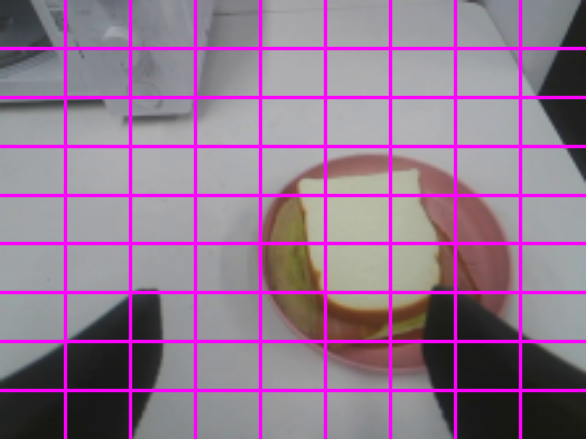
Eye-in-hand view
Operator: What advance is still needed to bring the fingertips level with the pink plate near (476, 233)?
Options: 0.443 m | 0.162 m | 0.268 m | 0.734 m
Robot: 0.268 m
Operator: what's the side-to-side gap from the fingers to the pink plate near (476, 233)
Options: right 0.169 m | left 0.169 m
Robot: right 0.169 m
